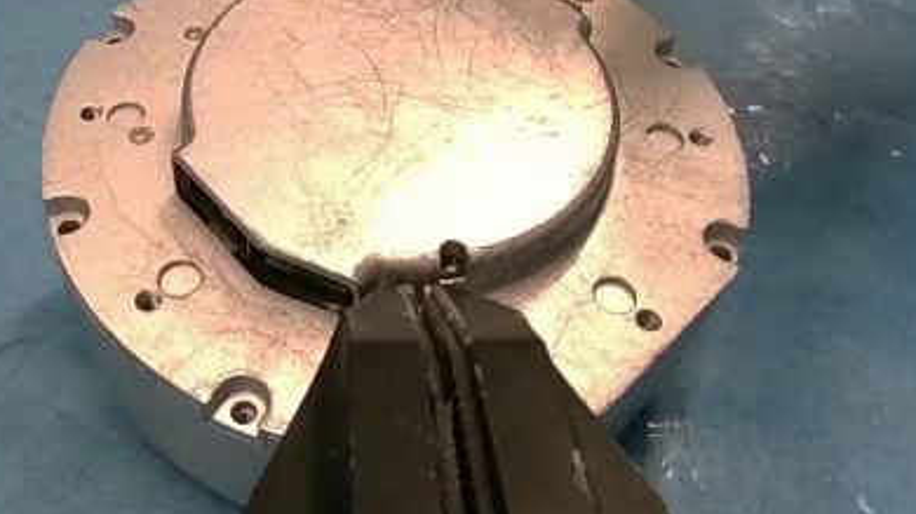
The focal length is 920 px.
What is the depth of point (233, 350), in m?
0.11
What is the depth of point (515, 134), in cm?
12.1
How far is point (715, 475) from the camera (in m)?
0.13
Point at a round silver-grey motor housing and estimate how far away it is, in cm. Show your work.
Pixel: (339, 113)
Opposite edges: (60, 255), (728, 124)
Apparent size = √((728 - 60)² + (255 - 124)²) = 681 px
Real size ≈ 9.4 cm
Depth = focal length × real size / apparent size = 920 × 9.4 / 681 = 12.7 cm
